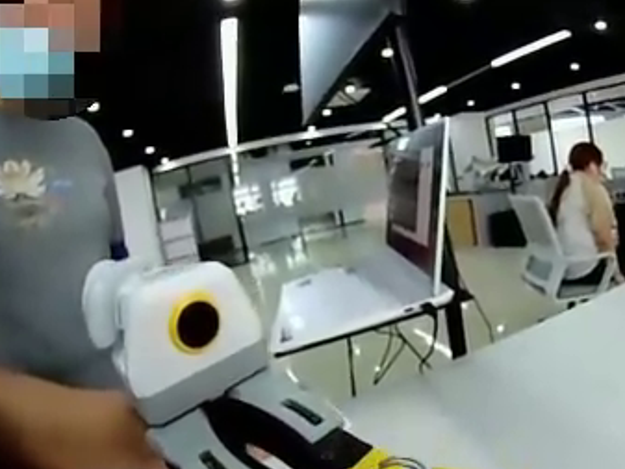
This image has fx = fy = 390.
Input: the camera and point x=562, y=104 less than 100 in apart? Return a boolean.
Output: false
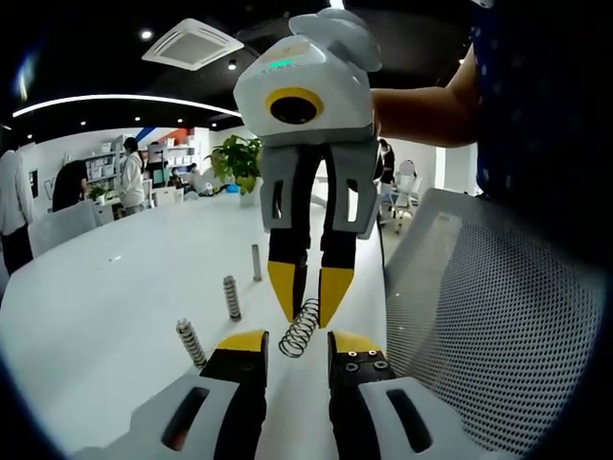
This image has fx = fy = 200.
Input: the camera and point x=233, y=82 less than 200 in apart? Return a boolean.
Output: true
